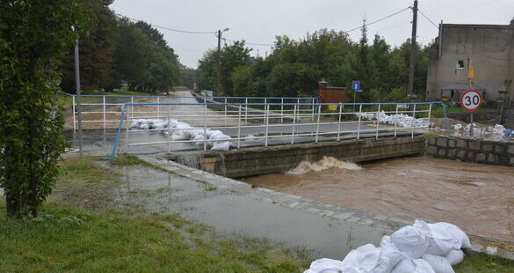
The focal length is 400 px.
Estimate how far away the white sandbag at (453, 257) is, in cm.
378.3
